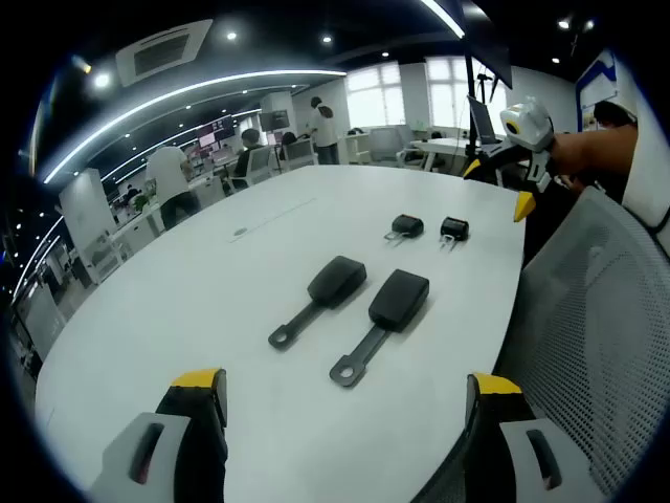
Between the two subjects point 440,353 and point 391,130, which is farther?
point 391,130

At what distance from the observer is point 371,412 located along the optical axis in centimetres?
17.2

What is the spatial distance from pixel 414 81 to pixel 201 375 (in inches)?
202.25

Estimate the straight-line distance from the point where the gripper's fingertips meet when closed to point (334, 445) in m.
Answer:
0.104

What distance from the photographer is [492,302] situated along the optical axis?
0.799 ft

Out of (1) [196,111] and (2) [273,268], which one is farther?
(1) [196,111]

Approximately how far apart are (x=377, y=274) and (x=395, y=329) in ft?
0.350

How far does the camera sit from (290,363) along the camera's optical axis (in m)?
0.228

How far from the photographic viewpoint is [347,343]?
24.2cm

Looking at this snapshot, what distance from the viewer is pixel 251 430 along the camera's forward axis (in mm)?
160

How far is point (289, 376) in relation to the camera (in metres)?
0.213

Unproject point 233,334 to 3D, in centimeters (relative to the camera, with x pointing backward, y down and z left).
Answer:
(-26.8, 9.3, 15.0)

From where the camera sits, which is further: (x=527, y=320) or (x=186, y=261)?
(x=186, y=261)

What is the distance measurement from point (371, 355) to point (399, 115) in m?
5.079

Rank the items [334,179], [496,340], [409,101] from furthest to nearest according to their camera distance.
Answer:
[409,101]
[334,179]
[496,340]

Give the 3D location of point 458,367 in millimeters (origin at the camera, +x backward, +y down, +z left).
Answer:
(-190, 103, -117)

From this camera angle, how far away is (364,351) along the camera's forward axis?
0.224m

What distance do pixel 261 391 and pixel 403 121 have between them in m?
5.097

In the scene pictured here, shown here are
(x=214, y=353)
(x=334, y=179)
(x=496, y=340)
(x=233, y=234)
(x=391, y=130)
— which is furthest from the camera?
(x=391, y=130)

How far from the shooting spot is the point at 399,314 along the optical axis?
23.7 centimetres

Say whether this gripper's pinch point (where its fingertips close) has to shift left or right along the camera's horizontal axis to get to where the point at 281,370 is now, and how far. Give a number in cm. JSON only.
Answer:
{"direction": "left", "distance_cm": 7.3}

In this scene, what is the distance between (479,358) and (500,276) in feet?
0.495

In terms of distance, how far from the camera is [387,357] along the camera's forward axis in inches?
8.56

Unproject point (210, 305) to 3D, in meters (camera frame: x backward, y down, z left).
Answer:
(-0.321, 0.064, 0.222)

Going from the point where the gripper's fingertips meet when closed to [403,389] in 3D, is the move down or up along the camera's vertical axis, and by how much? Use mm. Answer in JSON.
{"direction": "down", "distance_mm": 59}

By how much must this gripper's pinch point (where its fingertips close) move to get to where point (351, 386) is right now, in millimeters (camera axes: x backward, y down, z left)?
(-82, 59, -4)

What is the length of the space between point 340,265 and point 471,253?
219 mm
